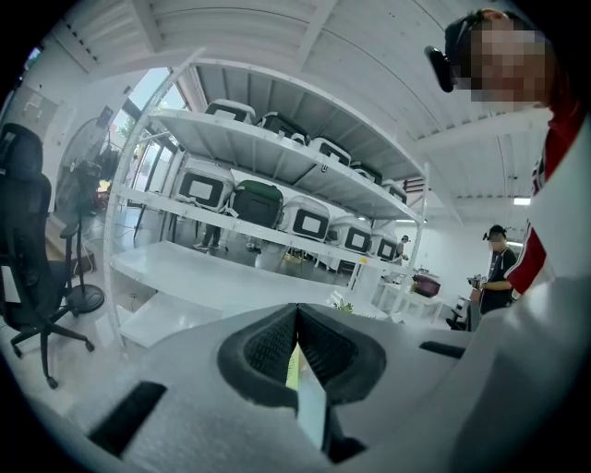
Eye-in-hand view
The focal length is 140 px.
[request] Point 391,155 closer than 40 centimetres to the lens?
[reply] no
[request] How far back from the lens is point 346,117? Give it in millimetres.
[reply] 708 millimetres
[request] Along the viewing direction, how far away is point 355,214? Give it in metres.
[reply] 1.45 metres
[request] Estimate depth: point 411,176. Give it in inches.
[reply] 39 inches
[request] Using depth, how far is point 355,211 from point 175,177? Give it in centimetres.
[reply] 172 centimetres
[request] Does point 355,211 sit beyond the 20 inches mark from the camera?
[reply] yes
